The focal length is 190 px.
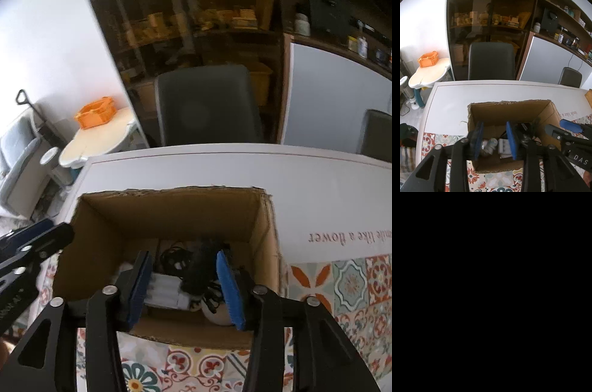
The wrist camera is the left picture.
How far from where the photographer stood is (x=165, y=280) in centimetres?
23.8

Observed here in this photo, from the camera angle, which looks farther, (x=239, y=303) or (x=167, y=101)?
(x=167, y=101)

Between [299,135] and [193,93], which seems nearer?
[193,93]

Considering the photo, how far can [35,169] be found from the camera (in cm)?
129.4

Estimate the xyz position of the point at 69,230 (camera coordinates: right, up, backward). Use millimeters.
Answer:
(-103, -27, -124)

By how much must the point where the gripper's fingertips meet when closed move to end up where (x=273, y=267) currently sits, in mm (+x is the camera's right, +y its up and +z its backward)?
(74, -14, -14)

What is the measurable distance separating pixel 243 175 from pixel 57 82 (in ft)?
5.597

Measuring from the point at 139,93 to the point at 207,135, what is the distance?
56.3 centimetres

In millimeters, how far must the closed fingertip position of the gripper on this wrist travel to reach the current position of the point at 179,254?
157

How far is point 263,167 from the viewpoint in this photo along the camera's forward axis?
0.397 meters

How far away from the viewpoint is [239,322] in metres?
0.065

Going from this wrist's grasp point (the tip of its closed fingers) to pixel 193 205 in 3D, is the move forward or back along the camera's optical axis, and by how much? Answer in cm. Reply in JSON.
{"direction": "forward", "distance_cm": 8.4}

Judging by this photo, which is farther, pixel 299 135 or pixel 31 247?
pixel 299 135

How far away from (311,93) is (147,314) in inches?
38.78

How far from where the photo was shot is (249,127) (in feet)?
2.245

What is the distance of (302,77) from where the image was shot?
0.588m

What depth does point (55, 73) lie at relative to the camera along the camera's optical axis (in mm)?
958

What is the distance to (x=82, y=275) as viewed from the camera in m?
0.198

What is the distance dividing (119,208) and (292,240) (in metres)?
0.285

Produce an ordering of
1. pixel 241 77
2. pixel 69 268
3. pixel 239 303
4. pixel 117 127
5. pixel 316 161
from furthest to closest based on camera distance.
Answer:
pixel 117 127 → pixel 241 77 → pixel 316 161 → pixel 69 268 → pixel 239 303

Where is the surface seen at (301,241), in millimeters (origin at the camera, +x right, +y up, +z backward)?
(190, -78, -286)

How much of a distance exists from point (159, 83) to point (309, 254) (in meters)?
0.714

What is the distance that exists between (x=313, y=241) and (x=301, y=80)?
721 mm

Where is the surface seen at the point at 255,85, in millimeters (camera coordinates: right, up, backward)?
(325, 592, -836)

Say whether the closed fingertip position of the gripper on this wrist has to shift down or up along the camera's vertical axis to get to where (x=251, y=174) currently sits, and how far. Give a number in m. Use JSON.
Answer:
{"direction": "up", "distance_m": 0.093}

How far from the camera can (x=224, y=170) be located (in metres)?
0.407

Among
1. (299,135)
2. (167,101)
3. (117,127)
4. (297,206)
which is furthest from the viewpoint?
(117,127)
